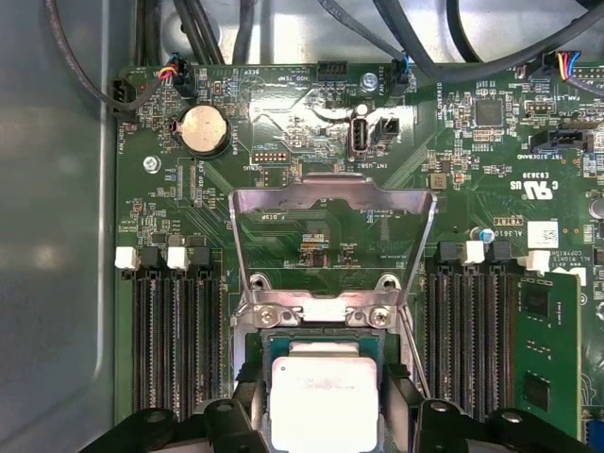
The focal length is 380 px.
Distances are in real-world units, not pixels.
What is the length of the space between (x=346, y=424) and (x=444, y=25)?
18.3 centimetres

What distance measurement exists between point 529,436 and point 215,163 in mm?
142

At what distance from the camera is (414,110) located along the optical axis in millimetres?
161

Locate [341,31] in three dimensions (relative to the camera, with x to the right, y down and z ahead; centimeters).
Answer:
(2.0, -9.4, 17.6)

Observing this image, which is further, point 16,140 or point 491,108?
point 491,108

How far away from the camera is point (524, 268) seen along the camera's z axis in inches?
5.72

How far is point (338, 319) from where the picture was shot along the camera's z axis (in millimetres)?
153

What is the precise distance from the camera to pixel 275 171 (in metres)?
0.162

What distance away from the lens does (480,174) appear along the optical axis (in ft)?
0.525

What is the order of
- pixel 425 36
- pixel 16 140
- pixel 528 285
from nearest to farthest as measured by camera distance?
pixel 16 140, pixel 528 285, pixel 425 36

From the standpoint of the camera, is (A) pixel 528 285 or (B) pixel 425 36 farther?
(B) pixel 425 36

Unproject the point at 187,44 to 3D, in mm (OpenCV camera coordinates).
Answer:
(-54, -90, 179)

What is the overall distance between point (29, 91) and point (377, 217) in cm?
13.1

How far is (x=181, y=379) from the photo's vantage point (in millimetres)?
158

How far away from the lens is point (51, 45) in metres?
0.125

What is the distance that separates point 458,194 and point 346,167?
49 mm

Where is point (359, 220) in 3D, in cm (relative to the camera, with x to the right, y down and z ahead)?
(2.5, -0.4, 16.0)

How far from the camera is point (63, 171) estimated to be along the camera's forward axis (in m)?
0.132

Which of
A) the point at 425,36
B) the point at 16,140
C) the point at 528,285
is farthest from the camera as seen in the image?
the point at 425,36

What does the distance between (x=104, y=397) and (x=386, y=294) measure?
12.6 centimetres

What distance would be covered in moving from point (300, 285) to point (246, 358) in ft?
0.124

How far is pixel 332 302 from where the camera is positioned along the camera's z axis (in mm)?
152

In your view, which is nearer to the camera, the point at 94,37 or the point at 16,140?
the point at 16,140
